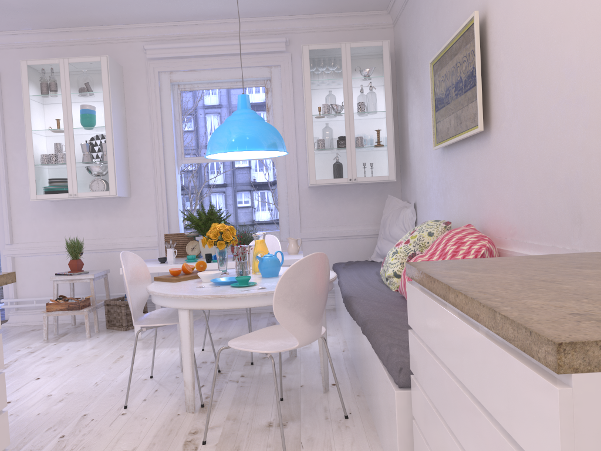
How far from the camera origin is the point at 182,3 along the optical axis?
15.4 ft

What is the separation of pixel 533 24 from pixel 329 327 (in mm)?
2905

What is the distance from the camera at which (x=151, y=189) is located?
17.3ft

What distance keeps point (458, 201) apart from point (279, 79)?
2.60 m

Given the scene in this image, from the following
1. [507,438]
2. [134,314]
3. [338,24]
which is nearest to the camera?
[507,438]

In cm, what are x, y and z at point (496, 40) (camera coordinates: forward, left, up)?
(264, -99, 94)

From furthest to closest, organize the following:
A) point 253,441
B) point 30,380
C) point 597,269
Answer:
point 30,380
point 253,441
point 597,269

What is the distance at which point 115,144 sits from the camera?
4915 mm

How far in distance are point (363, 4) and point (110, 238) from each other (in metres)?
3.39

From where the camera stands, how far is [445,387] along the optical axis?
1327mm

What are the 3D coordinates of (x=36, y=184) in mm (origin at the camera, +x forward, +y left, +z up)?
(4871, 2475, 382)

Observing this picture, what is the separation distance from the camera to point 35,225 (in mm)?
5281

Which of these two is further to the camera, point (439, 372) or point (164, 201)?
point (164, 201)

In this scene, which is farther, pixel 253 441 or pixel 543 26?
pixel 253 441

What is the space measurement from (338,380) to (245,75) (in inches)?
132

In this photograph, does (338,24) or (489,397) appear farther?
(338,24)

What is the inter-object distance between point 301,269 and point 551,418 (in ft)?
4.99

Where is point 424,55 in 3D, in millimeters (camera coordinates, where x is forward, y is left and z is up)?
(4093, -972, 1336)

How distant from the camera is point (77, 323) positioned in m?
5.19

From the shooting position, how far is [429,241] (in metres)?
3.23

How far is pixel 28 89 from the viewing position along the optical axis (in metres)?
4.84

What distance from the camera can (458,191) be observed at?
341 centimetres

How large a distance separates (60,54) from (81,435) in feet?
13.3
